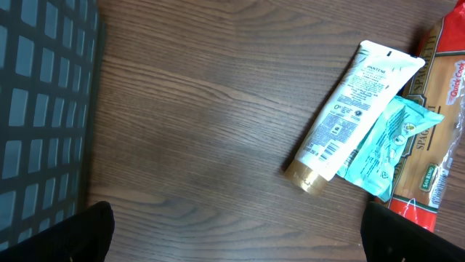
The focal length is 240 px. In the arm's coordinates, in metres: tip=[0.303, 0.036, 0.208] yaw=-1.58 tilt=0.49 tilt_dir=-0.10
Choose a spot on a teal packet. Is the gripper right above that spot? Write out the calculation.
Teal packet: pixel (405, 118)
Spot straight below the gripper: (224, 162)
Offset right in the picture ≈ 0.214 m
Offset up in the picture ≈ 0.058 m
Picture right, in the arm's axes = (cos(yaw), sin(yaw)) = (cos(-1.58), sin(-1.58)) = (-0.009, -1.000)
Picture up, in the arm's axes = (-sin(yaw), cos(yaw)) = (1.000, -0.009)
Move = offset right × picture right + offset up × picture up = 0.214 × (-0.009, -1.000) + 0.058 × (1.000, -0.009) = (0.056, -0.215) m
New position = tip + move = (0.303, 0.036) + (0.056, -0.215) = (0.359, -0.179) m
Length of the move = √(0.056² + (-0.215)²) = 0.222 m
Lined up (within 0.02 m)? 0.222 ≥ 0.02, so no
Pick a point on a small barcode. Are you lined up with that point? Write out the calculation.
Small barcode: pixel (331, 148)
Spot straight below the gripper: (224, 162)
Offset right in the picture ≈ 0.123 m
Offset up in the picture ≈ 0.022 m
Picture right, in the arm's axes = (cos(yaw), sin(yaw)) = (cos(-1.58), sin(-1.58)) = (-0.009, -1.000)
Picture up, in the arm's axes = (-sin(yaw), cos(yaw)) = (1.000, -0.009)
Move = offset right × picture right + offset up × picture up = 0.123 × (-0.009, -1.000) + 0.022 × (1.000, -0.009) = (0.021, -0.123) m
New position = tip + move = (0.303, 0.036) + (0.021, -0.123) = (0.324, -0.087) m
Length of the move = √(0.021² + (-0.123)²) = 0.125 m
Lined up (within 0.02 m)? 0.125 ≥ 0.02, so no
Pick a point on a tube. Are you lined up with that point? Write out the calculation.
Tube: pixel (383, 68)
Spot straight below the gripper: (224, 162)
Offset right in the picture ≈ 0.193 m
Offset up in the picture ≈ 0.120 m
Picture right, in the arm's axes = (cos(yaw), sin(yaw)) = (cos(-1.58), sin(-1.58)) = (-0.009, -1.000)
Picture up, in the arm's axes = (-sin(yaw), cos(yaw)) = (1.000, -0.009)
Move = offset right × picture right + offset up × picture up = 0.193 × (-0.009, -1.000) + 0.120 × (1.000, -0.009) = (0.118, -0.194) m
New position = tip + move = (0.303, 0.036) + (0.118, -0.194) = (0.421, -0.158) m
Length of the move = √(0.118² + (-0.194)²) = 0.227 m
Lined up (within 0.02 m)? 0.227 ≥ 0.02, so no
